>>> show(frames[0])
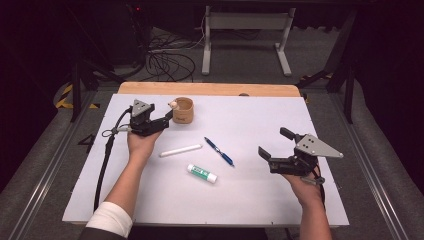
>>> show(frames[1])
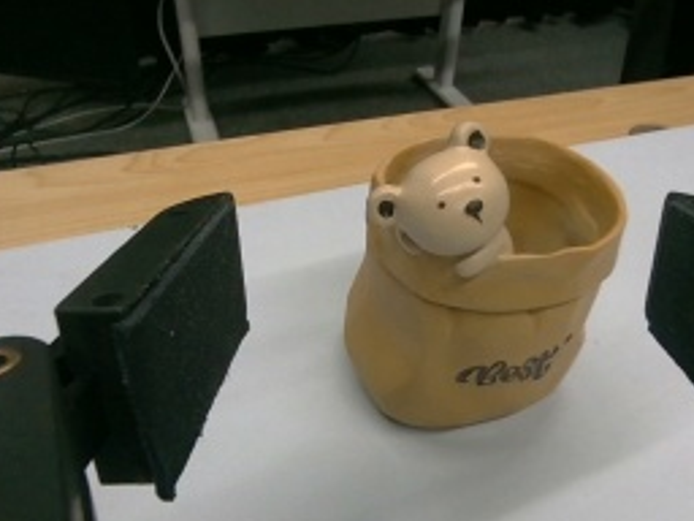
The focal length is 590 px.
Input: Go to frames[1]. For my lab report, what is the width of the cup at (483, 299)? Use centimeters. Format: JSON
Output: {"value_cm": 7.1}
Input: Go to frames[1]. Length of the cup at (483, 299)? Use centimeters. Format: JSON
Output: {"value_cm": 10.0}
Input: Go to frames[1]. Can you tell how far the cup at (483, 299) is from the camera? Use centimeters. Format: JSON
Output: {"value_cm": 16.2}
